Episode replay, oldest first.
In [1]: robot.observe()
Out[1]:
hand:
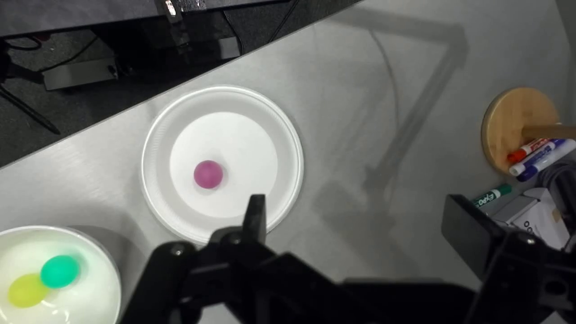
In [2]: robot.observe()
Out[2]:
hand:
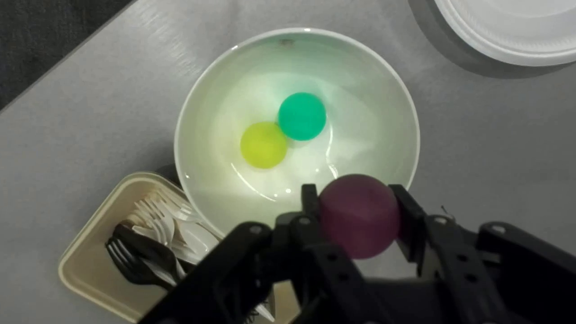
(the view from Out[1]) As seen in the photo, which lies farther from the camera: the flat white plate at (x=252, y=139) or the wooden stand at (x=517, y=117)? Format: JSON {"result": "wooden stand"}
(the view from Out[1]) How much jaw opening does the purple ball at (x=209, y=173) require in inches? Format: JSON {"result_in": 1.5}
